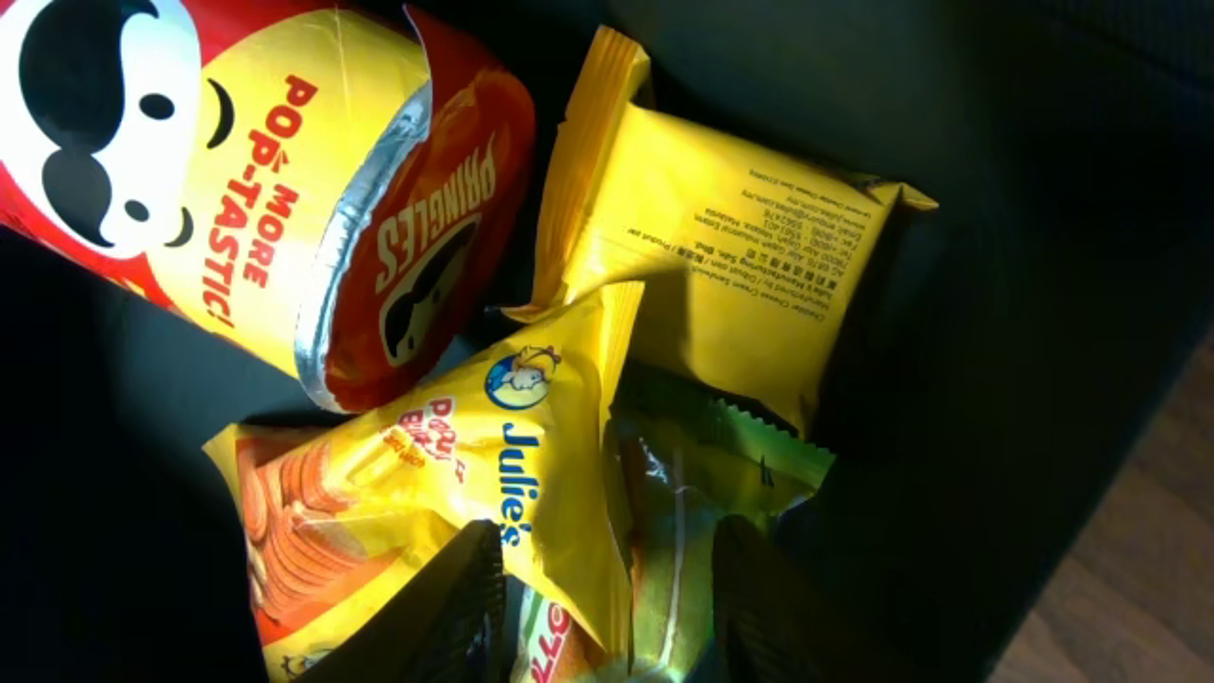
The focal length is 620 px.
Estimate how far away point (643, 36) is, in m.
0.119
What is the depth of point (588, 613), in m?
0.111
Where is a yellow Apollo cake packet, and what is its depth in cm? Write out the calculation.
Pixel: (685, 209)
Opposite edges: (551, 167), (840, 320)
Size in the image = √((840 − 551)² + (320 − 167)²) = 327 px
Real size ≈ 6.4 cm
Distance = focal length × real size / size in the image = 620 × 6.4 / 327 = 12.1 cm
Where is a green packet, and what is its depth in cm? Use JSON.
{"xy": [714, 465], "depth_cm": 13.0}
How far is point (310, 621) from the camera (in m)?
0.125
